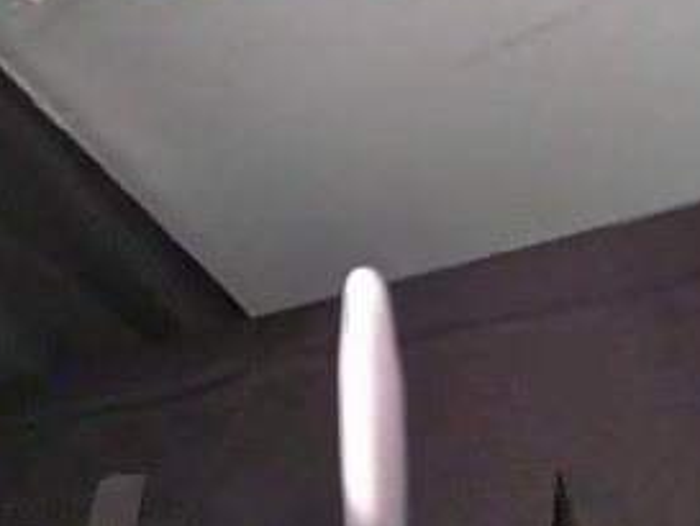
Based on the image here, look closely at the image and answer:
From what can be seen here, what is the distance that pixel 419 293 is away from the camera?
19.06 inches

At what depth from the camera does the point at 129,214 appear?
1011 millimetres

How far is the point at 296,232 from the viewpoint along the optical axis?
1006 millimetres

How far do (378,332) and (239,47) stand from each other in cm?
70.7

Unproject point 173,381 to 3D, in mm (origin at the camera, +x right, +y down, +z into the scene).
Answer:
(-101, 66, 582)

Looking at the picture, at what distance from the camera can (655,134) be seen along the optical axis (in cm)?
78.1

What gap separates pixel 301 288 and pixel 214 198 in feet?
0.453

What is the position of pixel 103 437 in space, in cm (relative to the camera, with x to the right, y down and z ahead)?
(-14.3, 10.0, 59.3)

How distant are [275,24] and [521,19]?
0.203 metres

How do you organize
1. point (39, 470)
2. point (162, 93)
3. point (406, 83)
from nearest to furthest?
point (39, 470) → point (406, 83) → point (162, 93)

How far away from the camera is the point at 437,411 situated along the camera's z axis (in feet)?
1.413

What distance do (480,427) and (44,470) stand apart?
316 millimetres

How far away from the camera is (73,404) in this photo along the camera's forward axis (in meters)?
0.648

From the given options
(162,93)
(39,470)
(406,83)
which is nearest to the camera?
(39,470)

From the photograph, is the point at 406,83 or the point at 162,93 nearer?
the point at 406,83

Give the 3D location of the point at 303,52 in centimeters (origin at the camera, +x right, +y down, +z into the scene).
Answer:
(-3.9, -17.5, 82.8)

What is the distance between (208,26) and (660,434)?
1.943ft

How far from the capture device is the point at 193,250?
1.082 meters

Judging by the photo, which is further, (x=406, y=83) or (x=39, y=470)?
(x=406, y=83)

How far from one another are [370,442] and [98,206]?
2.810 feet

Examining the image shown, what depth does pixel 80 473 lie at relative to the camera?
22.87 inches

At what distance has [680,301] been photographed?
0.383m
